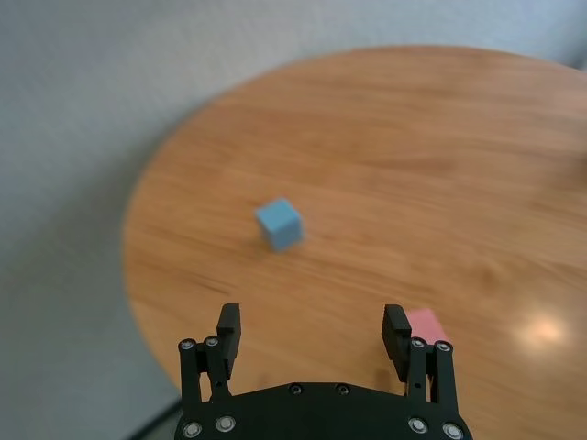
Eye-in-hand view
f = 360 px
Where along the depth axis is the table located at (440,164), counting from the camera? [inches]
14.8 inches
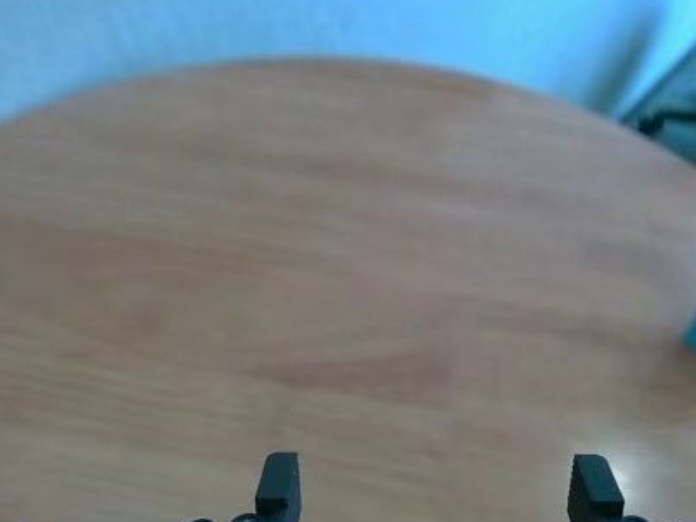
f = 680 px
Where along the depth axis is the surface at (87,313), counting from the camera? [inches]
14.0 inches
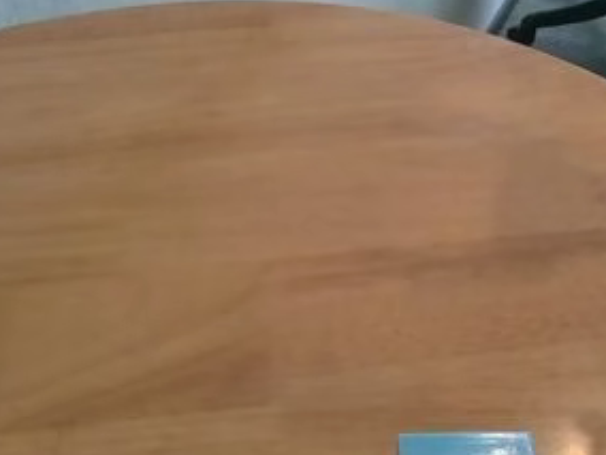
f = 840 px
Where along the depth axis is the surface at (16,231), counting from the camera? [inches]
15.5 inches
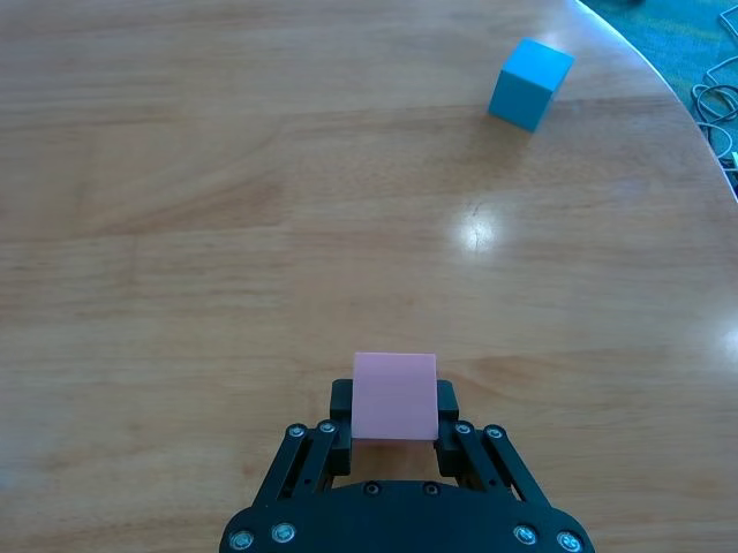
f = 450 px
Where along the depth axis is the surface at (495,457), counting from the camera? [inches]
5.5 inches
